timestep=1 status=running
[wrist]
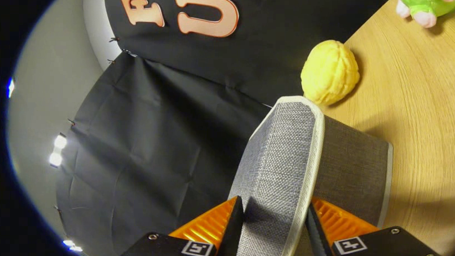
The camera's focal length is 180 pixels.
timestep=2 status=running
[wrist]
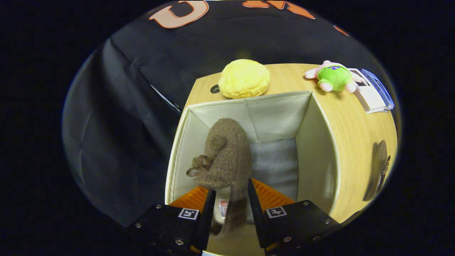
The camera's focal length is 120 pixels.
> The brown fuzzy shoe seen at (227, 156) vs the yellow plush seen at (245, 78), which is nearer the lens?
brown fuzzy shoe
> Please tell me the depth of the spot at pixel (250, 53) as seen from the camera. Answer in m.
0.434
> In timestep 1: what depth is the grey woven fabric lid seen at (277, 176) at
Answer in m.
0.131
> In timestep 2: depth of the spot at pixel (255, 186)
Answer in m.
0.112
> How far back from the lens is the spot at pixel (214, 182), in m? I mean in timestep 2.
0.120
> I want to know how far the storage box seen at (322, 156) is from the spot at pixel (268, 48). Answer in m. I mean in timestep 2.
0.566
